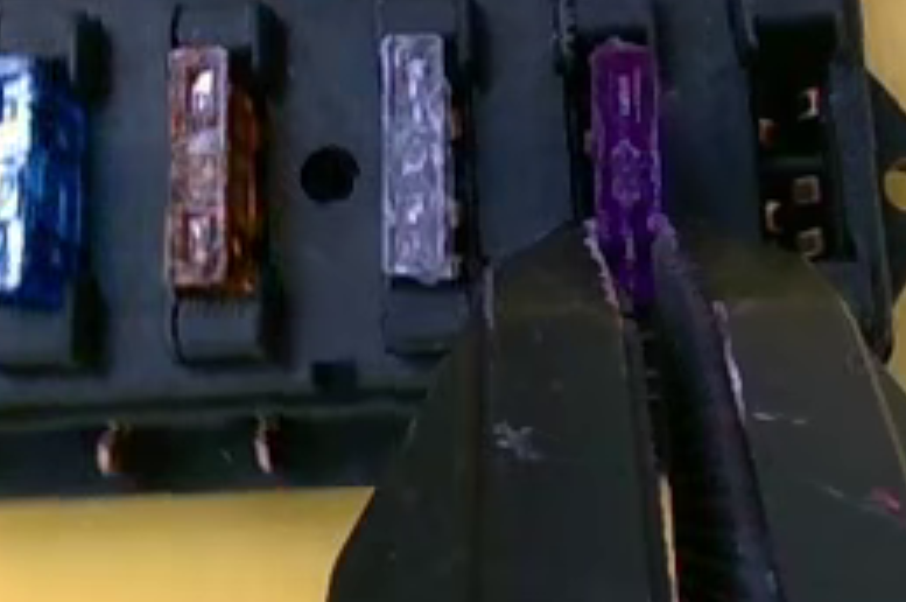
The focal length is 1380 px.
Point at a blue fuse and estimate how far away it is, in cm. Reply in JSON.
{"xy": [29, 169], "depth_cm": 11.6}
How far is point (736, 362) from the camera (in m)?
0.075
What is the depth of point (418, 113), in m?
0.118
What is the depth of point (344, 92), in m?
0.123
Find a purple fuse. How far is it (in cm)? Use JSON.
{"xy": [627, 89], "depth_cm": 11.4}
